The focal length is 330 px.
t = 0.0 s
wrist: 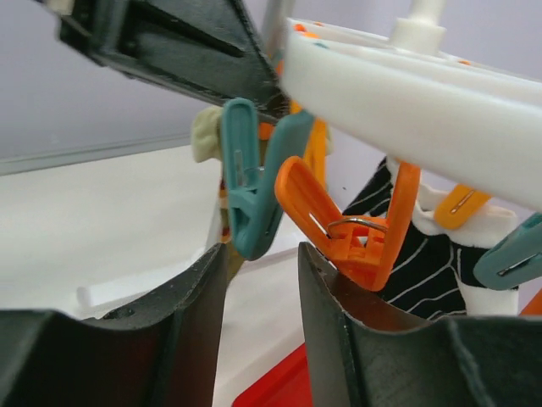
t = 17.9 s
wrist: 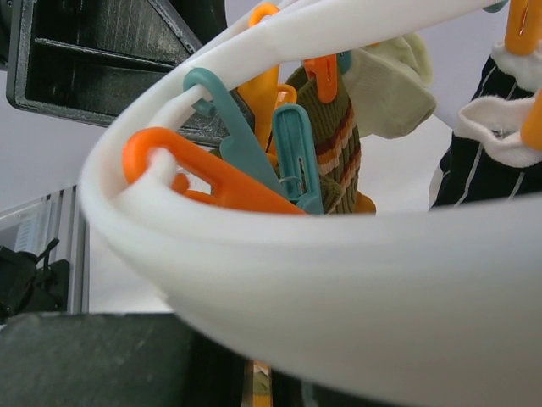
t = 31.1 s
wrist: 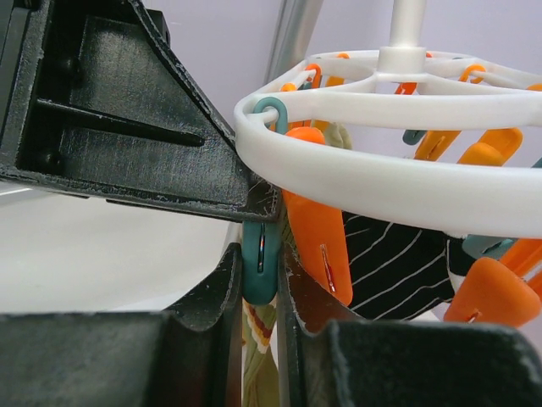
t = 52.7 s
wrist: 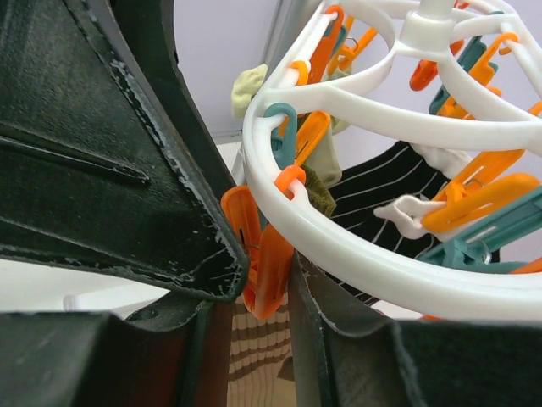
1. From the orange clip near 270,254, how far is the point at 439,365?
9.4 cm
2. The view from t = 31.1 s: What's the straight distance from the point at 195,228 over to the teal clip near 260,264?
48.7 cm
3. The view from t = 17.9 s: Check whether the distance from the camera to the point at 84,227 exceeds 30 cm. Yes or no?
yes
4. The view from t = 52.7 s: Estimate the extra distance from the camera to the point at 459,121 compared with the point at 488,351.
9.1 cm
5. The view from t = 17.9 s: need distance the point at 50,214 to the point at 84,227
10.6 cm
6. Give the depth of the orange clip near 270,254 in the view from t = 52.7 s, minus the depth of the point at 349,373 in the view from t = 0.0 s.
6.2 cm
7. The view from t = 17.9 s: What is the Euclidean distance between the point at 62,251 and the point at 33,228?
12.0 cm
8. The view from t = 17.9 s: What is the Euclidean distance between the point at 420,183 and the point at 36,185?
77.1 cm
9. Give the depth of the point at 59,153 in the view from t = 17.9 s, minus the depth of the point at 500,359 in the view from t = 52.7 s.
64.7 cm
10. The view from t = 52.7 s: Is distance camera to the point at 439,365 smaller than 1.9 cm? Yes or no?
no
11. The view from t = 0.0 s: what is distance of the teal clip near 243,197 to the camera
14.1 cm
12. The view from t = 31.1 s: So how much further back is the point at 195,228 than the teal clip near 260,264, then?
46.9 cm
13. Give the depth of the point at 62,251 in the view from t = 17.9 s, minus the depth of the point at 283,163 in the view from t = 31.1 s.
51.5 cm
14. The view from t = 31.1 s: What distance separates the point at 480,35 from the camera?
41.6 cm
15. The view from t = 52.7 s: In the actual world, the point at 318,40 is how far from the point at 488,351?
18.2 cm
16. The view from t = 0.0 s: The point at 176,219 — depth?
56.9 cm
